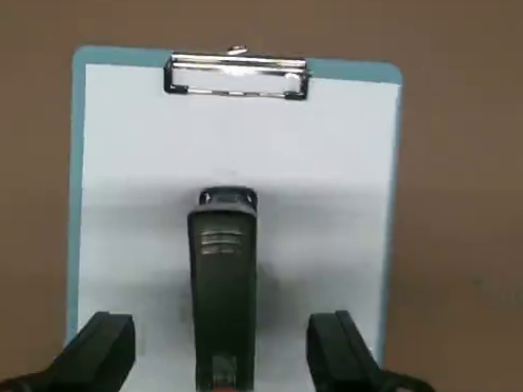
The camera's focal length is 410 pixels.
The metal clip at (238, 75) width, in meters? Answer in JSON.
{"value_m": 0.03}
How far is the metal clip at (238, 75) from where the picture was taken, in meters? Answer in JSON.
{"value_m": 0.27}
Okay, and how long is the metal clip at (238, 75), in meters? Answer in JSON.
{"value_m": 0.10}
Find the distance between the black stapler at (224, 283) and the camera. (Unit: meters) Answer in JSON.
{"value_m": 0.21}
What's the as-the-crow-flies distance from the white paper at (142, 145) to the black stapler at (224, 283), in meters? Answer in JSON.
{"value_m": 0.12}
